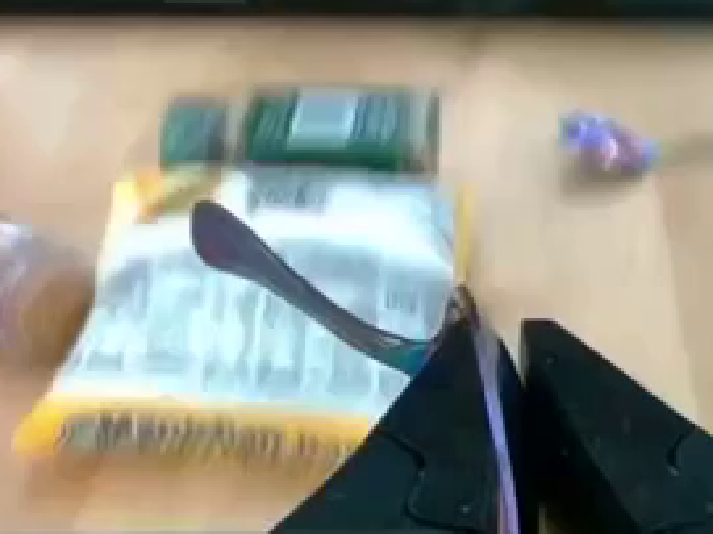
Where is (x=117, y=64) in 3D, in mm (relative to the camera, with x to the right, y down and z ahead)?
(-127, -109, 457)

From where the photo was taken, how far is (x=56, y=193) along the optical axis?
38.0cm

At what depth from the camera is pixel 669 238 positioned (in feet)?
1.068

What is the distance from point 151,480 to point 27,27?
1.082 ft

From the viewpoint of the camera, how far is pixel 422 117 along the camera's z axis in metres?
0.327

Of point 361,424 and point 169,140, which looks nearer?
point 361,424

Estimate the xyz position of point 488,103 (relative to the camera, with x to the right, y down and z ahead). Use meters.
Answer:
(0.064, -0.079, 0.403)

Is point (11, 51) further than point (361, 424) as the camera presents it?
Yes

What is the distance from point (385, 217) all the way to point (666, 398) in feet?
0.357

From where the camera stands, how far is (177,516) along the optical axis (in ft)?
0.852

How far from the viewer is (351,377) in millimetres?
249

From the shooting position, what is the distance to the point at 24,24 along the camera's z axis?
0.499 metres

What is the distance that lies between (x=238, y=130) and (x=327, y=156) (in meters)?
0.041

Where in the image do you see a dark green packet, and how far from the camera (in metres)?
[301,127], 0.323 metres

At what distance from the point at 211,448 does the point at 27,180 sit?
0.189 metres

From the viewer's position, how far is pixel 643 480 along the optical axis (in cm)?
6.6

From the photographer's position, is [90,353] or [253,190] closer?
[90,353]

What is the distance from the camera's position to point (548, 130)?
0.383 meters

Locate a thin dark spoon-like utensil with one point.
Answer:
(293, 277)
